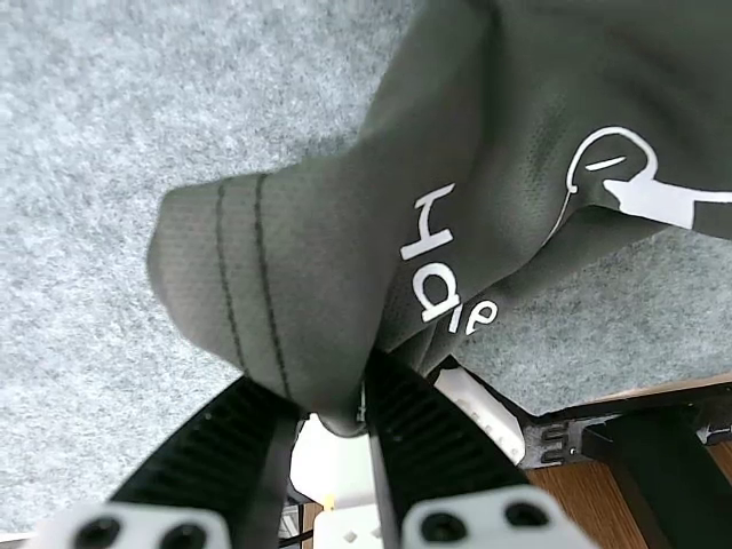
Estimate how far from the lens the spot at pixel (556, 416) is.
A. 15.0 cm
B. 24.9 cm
B.
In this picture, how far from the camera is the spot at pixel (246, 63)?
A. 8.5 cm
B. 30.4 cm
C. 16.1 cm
C.
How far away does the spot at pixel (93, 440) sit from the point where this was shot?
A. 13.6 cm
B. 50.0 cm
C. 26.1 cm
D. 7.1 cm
C.
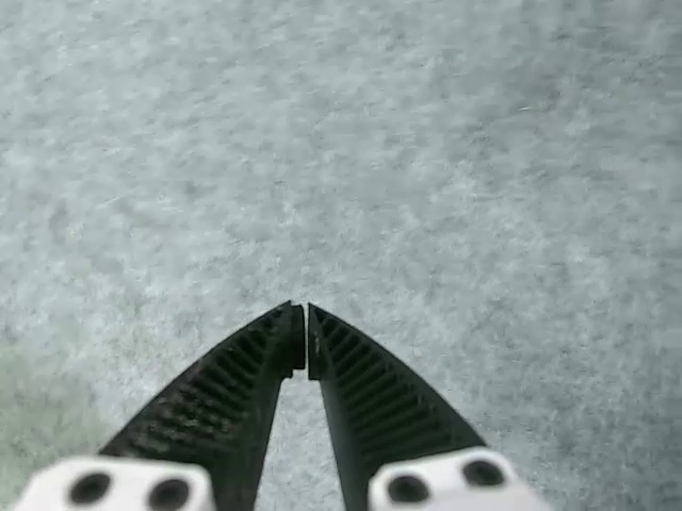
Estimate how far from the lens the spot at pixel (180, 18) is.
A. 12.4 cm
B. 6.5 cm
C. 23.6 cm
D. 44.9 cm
C.
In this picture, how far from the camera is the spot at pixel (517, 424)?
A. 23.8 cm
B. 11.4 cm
A.
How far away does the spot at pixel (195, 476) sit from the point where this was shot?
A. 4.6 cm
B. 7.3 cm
B.
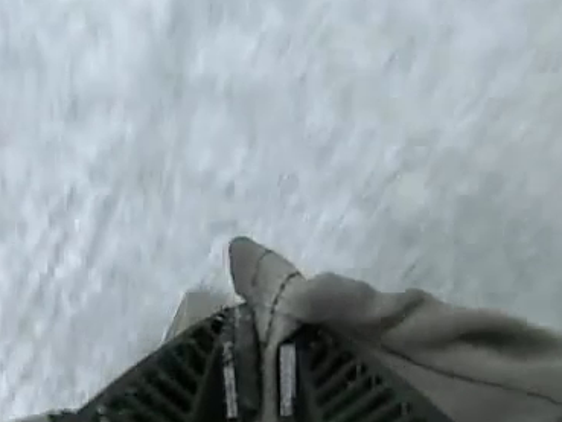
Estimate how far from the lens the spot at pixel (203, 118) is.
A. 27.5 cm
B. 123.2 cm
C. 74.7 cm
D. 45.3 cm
A.
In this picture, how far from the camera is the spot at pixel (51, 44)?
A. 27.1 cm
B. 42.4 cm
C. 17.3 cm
A.
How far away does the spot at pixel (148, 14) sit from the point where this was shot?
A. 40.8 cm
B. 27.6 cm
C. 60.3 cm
B.
